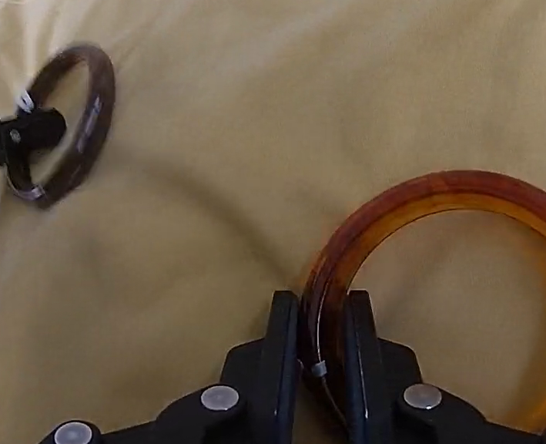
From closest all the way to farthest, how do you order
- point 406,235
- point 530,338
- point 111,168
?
point 530,338 → point 406,235 → point 111,168

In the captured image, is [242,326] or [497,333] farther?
[242,326]

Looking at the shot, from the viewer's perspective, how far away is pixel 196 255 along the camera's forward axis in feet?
0.440

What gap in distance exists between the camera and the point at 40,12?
270 mm

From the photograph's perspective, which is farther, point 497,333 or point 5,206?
point 5,206

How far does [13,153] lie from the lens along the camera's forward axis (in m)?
0.185

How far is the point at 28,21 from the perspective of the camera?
0.895 ft

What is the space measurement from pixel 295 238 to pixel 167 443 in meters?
0.067

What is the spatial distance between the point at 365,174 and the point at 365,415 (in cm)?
6.5

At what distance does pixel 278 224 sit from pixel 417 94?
53mm

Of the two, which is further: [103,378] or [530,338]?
[103,378]

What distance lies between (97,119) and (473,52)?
0.138m

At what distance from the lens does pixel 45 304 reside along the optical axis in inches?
6.04

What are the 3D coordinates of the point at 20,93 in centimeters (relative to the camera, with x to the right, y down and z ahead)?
(-14.5, -6.9, 23.6)

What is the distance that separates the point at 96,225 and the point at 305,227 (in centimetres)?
7.7

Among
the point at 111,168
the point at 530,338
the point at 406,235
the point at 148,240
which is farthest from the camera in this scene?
the point at 111,168

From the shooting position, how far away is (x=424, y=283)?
0.343ft

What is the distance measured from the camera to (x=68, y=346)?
0.141 meters

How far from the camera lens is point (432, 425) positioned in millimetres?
70

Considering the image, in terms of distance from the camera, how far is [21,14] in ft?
0.932

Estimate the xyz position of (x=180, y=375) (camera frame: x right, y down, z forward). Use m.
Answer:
(-0.025, 0.041, 0.121)

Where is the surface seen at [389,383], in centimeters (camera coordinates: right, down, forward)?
(2.1, 3.0, 8.3)

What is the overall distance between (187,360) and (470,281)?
0.243 feet
